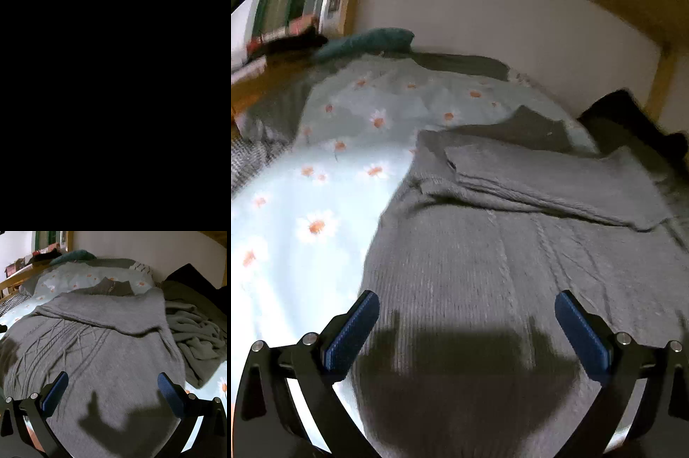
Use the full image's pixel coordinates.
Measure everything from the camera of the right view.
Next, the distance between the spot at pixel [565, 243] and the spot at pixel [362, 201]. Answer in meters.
I get 0.260 m.
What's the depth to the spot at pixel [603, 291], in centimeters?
I'd say 19.3 cm.
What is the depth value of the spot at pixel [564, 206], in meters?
Looks like 0.263 m.
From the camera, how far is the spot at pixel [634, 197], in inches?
Around 13.1 in.
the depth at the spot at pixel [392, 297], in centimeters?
Approximately 16.3 cm.
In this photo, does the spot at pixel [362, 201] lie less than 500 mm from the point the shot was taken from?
Yes.
